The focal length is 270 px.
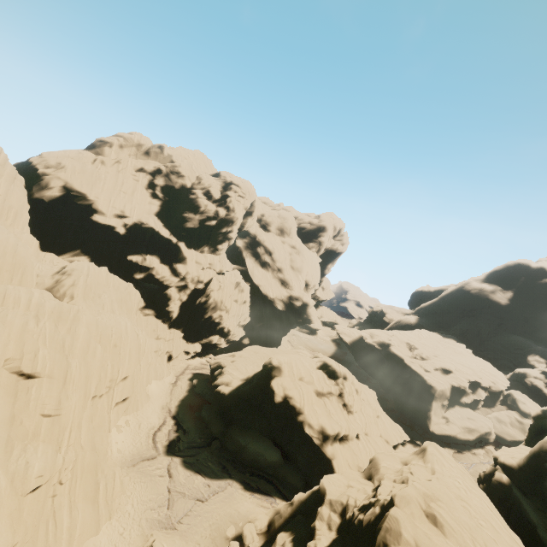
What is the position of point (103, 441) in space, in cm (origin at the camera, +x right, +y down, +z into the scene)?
(-1601, 1585, 2581)

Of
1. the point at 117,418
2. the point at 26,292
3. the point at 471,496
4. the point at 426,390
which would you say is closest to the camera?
the point at 471,496

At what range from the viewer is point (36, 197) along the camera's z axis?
138ft

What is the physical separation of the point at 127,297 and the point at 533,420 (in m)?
59.1

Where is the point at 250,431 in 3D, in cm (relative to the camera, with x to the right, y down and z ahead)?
(-270, 1883, 3266)

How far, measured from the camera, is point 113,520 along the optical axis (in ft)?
68.0

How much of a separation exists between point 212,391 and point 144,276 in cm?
2340

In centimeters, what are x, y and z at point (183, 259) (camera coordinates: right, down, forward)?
(-1713, -268, 5197)

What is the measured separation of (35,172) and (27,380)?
3956cm

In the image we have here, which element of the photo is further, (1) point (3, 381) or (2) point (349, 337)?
(2) point (349, 337)

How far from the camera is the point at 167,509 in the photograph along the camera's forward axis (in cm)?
2278

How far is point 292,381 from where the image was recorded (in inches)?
1271

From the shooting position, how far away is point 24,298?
2439cm

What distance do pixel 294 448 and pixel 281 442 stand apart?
184 cm

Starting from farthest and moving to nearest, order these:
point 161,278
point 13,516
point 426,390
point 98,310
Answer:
point 426,390
point 161,278
point 98,310
point 13,516

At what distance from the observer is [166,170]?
56375mm

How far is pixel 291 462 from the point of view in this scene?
1226 inches

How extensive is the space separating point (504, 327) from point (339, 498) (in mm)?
84389

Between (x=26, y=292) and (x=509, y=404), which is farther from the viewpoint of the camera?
(x=509, y=404)

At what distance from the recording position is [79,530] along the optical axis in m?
18.2

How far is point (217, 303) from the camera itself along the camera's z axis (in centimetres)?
5331

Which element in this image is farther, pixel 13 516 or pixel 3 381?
pixel 3 381

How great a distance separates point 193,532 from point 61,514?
9.66 m
